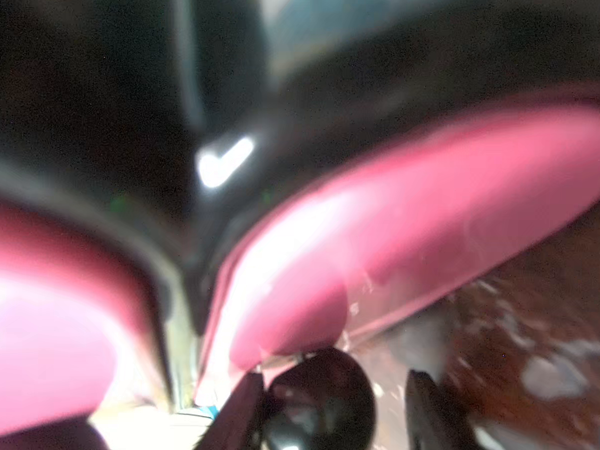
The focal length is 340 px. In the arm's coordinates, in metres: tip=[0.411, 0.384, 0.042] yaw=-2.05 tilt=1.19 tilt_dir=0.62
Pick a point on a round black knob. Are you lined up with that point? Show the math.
Round black knob: pixel (319, 424)
Where the gripper would land if lowered straight down: (335, 387)
Error right in the image ≈ 0.010 m (measured parallel to the ground, though from here the point appears left of the landing spot)
Error up in the image ≈ 0.000 m
Image right, in the arm's axes = (cos(yaw), sin(yaw)) = (cos(-2.05), sin(-2.05)) = (-0.461, -0.887)
Image up, in the arm's axes = (-sin(yaw), cos(yaw)) = (0.887, -0.461)
Move = error right × image right + error up × image up = 0.010 × (-0.461, -0.887) + 0.000 × (0.887, -0.461) = (-0.005, -0.009) m
Target = tip + move = (0.411, 0.384) + (-0.005, -0.009) = (0.406, 0.375) m
Distance to move = √((-0.005)² + (-0.009)²) = 0.010 m
Lined up (within 0.02 m)? 0.010 < 0.02, so yes
